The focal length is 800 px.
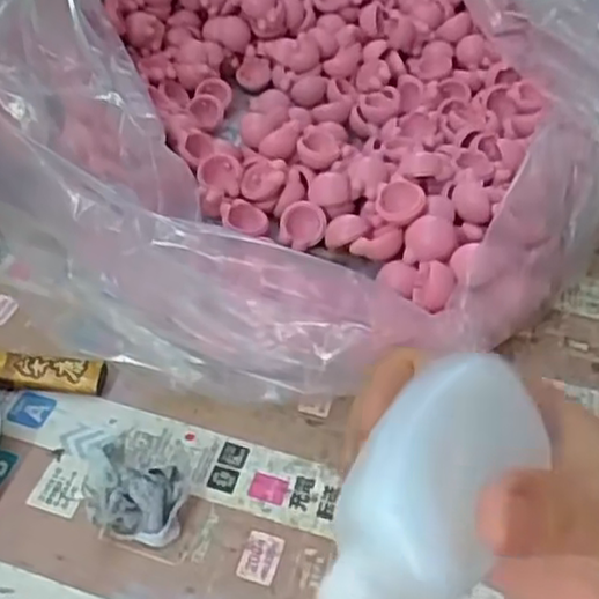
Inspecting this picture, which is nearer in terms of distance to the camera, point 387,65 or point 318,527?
point 318,527

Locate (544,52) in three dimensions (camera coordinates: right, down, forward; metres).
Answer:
(0.173, -0.175, 0.565)

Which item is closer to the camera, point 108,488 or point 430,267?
point 108,488

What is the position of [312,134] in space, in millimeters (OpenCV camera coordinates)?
(9, -112, 535)

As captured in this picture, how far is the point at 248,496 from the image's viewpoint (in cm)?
37.9

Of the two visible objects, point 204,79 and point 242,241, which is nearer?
point 242,241

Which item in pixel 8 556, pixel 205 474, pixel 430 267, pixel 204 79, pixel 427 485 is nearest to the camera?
pixel 427 485

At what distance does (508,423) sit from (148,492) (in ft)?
0.641

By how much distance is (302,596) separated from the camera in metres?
0.344

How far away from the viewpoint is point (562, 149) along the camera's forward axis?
1.741 ft

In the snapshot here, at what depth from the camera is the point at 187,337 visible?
0.410m

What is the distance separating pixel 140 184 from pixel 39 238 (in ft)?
0.282

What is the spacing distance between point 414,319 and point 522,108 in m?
0.250

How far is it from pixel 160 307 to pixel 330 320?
0.087m

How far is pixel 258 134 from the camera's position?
55.1 centimetres

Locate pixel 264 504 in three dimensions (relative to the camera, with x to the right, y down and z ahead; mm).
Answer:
(-17, 95, 377)

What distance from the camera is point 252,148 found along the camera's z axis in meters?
0.548

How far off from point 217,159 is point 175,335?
6.50 inches

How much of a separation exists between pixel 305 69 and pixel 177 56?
0.105 metres

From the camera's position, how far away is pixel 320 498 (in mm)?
381

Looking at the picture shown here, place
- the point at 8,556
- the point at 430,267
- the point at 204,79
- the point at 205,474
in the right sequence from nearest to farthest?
the point at 8,556, the point at 205,474, the point at 430,267, the point at 204,79

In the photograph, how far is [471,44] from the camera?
64.6 cm

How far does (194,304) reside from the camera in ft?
1.333
